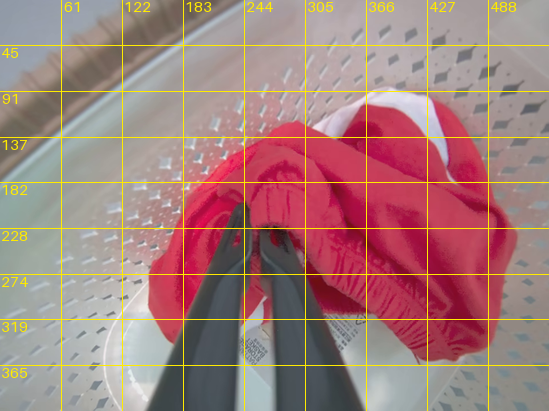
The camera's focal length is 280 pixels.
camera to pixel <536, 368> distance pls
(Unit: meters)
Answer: Roughly 0.169 m from the viewpoint.
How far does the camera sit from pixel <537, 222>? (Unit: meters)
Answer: 0.165 m.
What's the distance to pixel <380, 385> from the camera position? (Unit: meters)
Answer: Close to 0.210 m.
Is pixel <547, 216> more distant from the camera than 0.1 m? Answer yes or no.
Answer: yes
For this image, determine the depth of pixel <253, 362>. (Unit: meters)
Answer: 0.193 m or so.
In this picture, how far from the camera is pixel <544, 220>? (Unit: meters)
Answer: The depth is 0.162 m.
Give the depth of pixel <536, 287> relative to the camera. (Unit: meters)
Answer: Somewhere near 0.182 m.
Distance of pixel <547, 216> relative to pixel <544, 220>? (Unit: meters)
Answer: Roughly 0.004 m.
